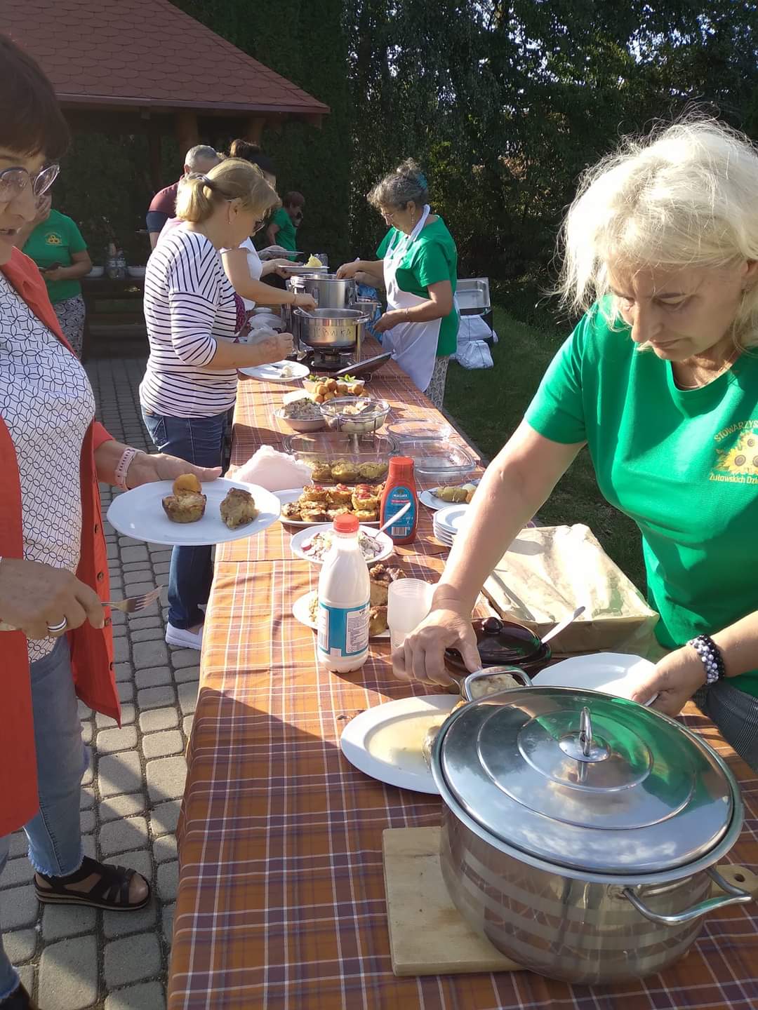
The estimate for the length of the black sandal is 0.2 m.
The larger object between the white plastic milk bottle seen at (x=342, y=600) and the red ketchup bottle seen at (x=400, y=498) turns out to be the white plastic milk bottle.
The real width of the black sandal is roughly 0.1 m.
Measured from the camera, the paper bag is 1.6 m away.
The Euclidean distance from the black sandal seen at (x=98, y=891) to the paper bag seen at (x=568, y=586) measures 1.1 m.
